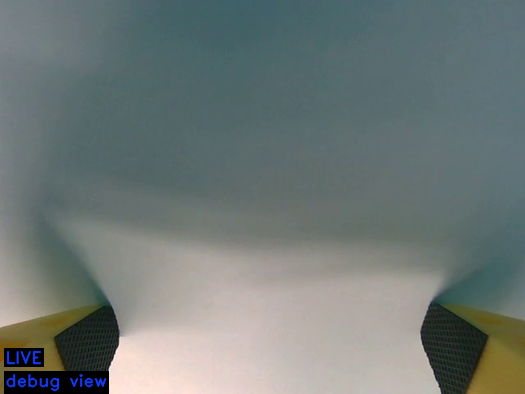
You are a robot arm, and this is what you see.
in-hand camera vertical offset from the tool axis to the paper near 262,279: Up: 1.6 centimetres.
